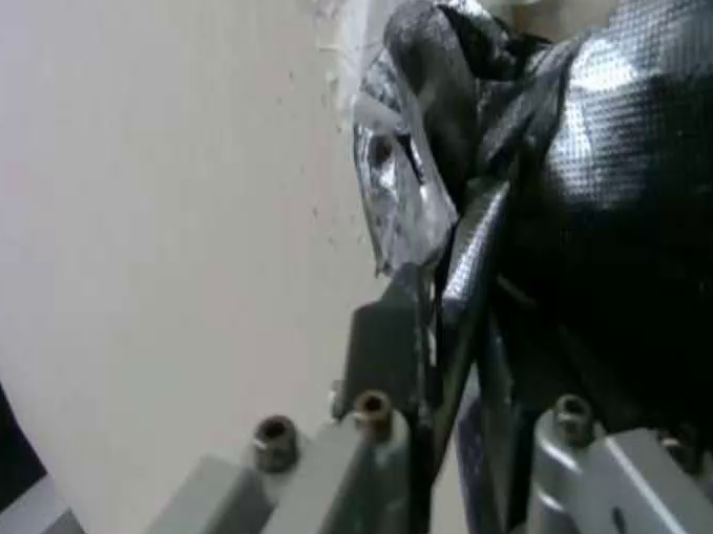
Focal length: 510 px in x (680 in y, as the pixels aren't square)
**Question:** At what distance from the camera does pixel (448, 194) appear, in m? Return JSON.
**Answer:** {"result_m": 0.122}

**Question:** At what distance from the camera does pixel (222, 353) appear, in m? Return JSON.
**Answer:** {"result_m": 0.369}

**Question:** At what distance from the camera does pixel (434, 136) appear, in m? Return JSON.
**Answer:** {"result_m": 0.124}

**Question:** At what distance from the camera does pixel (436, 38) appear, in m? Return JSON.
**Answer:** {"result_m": 0.123}

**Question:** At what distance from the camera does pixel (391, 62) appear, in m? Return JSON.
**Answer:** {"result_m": 0.129}

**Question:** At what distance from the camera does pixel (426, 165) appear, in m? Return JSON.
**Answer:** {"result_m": 0.123}

